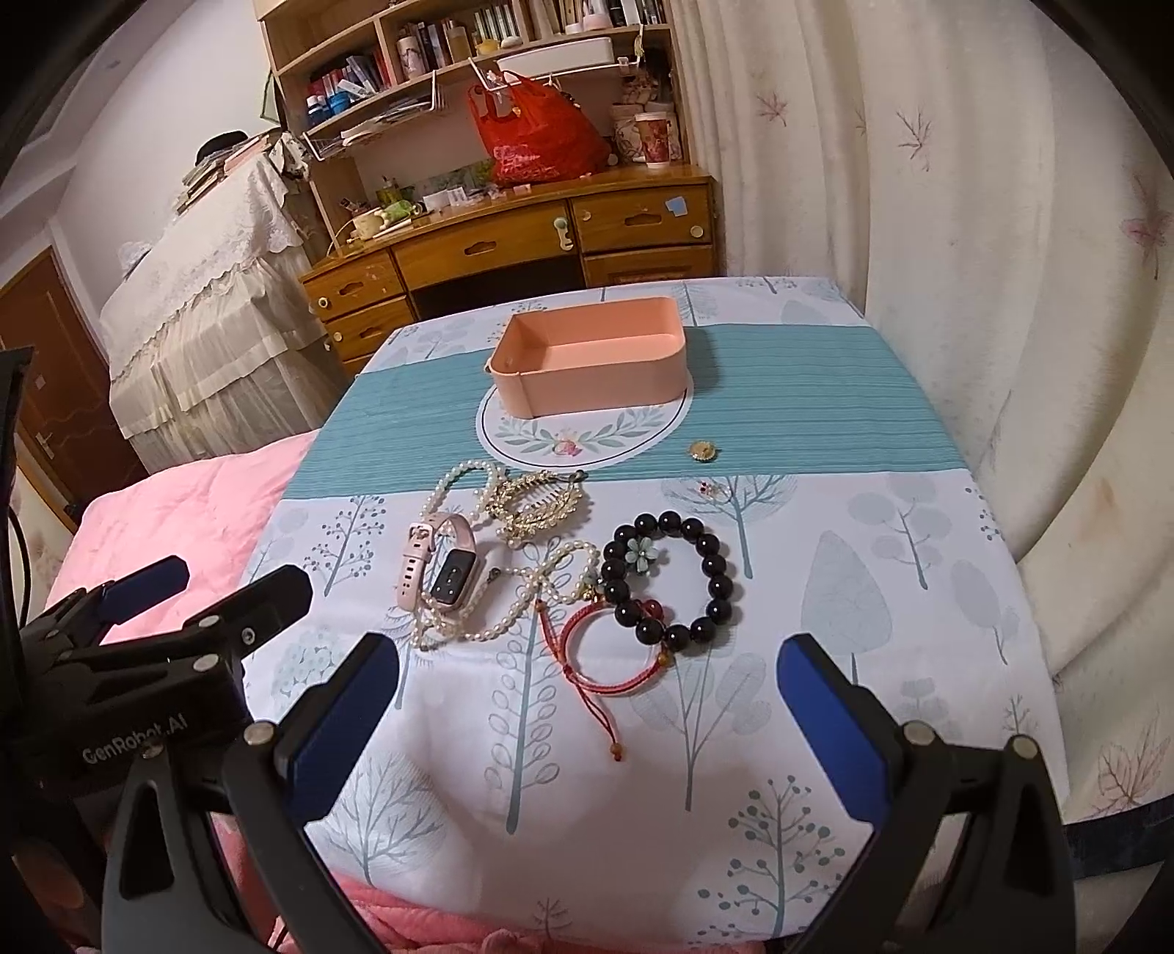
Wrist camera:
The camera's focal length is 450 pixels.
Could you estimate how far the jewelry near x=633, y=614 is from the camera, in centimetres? Approximately 23.9 centimetres.
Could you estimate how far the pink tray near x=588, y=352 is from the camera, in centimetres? Approximately 45.6 centimetres.
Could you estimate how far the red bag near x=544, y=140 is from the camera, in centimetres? Approximately 86.7 centimetres.
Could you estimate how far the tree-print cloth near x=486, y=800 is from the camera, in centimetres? Approximately 20.0 centimetres.
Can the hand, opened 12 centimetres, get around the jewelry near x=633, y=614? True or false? True.
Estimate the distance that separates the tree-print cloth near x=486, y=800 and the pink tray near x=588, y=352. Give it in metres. I get 0.414 metres.
